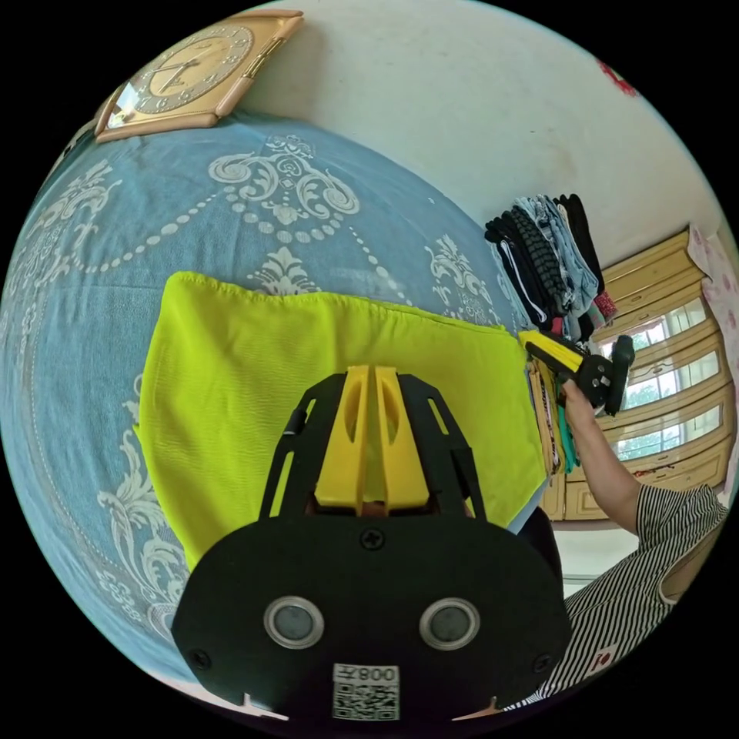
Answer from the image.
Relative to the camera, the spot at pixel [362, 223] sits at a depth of 0.328 metres.
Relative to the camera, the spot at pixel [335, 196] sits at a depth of 0.310 metres.
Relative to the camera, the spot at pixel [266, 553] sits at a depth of 0.041 metres.
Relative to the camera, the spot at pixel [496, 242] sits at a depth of 0.746 metres.
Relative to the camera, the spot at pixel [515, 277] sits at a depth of 0.704 metres.
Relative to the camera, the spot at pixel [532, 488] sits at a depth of 0.417 metres.
